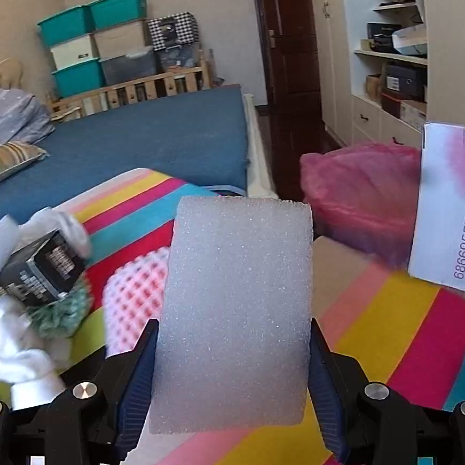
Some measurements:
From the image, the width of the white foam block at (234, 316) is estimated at 5.1 centimetres.
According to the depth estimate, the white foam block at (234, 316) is 10.6 centimetres from the camera.
